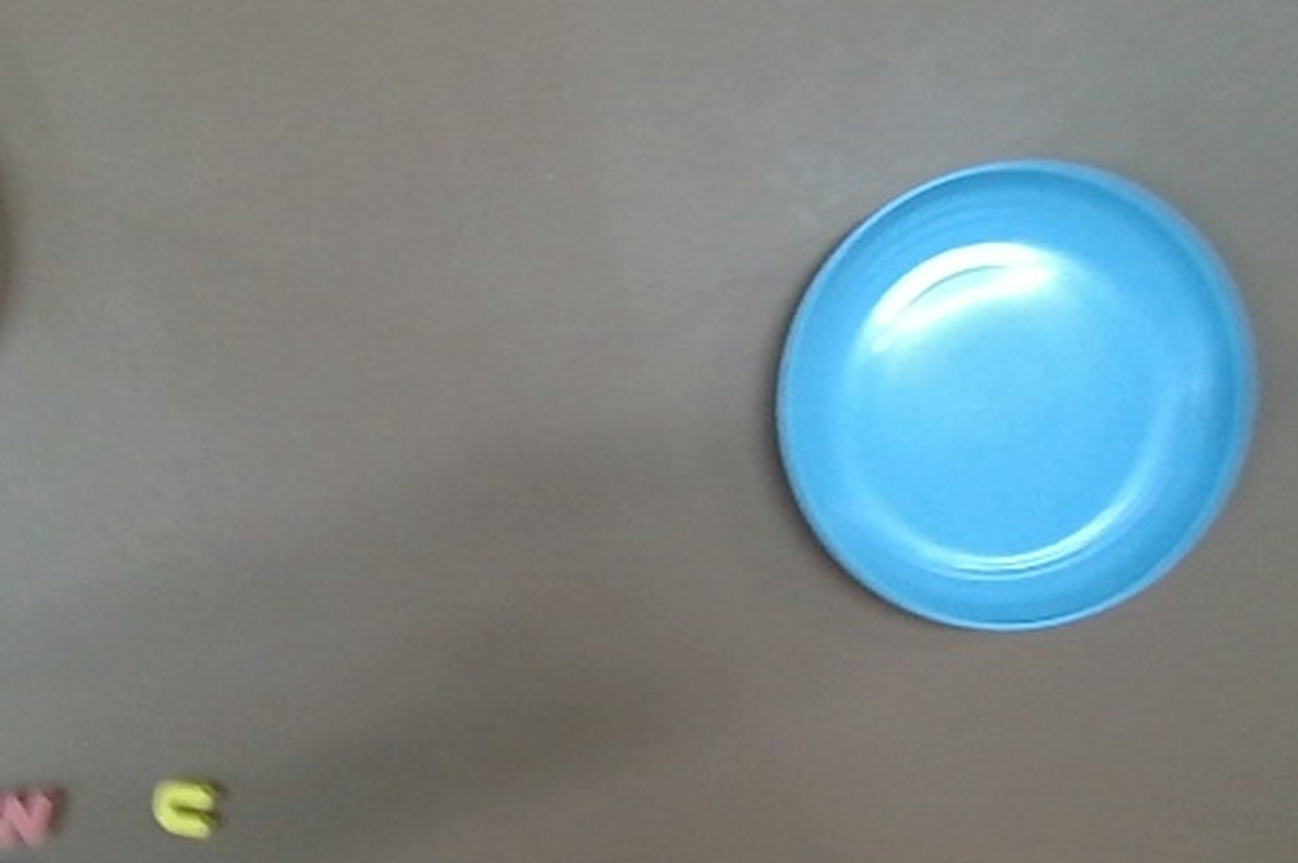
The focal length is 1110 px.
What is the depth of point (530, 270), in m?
0.48
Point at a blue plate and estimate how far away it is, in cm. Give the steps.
Pixel: (1016, 390)
Opposite edges: (779, 395), (1253, 395)
Apparent size = 1253 − 779 = 474 px
Real size ≈ 19.9 cm
Depth = focal length × real size ÷ apparent size = 1110 × 19.9 ÷ 474 = 46.6 cm
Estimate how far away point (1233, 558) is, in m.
0.50
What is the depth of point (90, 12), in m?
0.47
